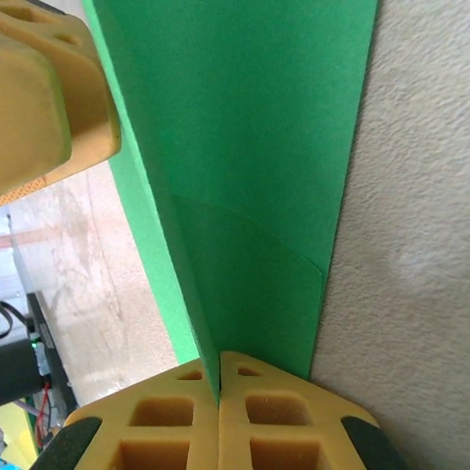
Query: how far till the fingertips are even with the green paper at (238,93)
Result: 0.5 centimeters
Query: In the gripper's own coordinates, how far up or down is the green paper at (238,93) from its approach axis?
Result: up 6.4 centimeters
